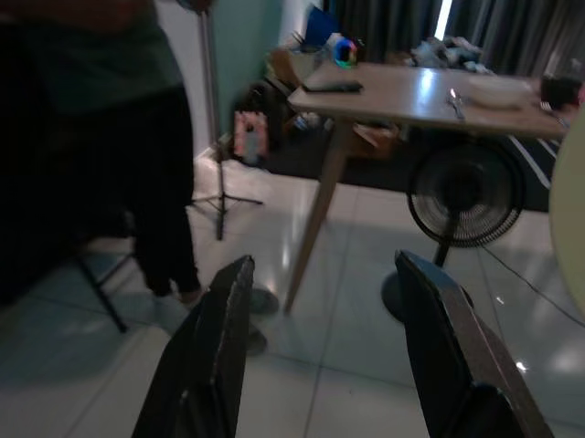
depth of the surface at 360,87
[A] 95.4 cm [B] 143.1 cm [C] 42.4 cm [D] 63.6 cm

A

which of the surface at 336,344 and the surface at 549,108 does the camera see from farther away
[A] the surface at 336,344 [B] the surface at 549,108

A

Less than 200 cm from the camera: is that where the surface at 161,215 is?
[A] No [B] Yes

B

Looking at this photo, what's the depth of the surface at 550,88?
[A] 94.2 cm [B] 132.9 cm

A

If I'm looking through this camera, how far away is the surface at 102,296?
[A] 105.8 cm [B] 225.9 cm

A

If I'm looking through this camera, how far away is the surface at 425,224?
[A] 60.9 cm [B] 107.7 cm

B

